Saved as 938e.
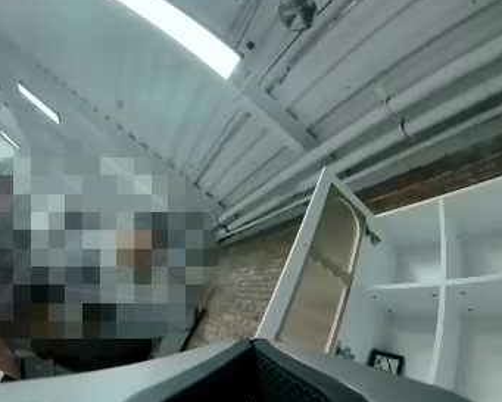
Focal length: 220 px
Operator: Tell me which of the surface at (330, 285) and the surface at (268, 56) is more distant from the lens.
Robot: the surface at (268, 56)
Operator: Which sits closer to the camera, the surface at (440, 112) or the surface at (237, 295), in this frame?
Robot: the surface at (440, 112)
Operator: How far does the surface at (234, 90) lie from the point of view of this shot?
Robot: 1.58 metres
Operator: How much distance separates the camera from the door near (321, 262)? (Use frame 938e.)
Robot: 0.62 metres
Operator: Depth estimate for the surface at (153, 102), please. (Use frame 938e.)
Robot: 2.32 metres
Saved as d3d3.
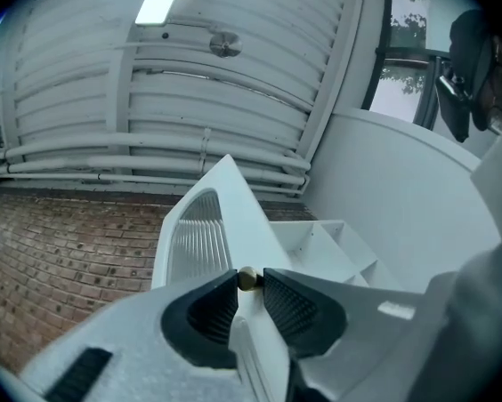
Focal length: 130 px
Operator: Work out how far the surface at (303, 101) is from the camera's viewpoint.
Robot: 1.20 metres
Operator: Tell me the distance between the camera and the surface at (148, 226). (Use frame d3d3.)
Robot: 0.68 metres
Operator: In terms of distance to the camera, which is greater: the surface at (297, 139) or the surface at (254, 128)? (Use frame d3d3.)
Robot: the surface at (297, 139)
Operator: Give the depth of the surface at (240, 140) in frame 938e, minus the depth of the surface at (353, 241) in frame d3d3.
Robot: 1.56 metres
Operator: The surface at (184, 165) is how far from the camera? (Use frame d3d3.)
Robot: 0.87 metres
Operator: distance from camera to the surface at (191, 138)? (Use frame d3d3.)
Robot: 0.81 metres
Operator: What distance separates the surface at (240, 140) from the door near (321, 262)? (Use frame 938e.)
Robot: 1.86 metres
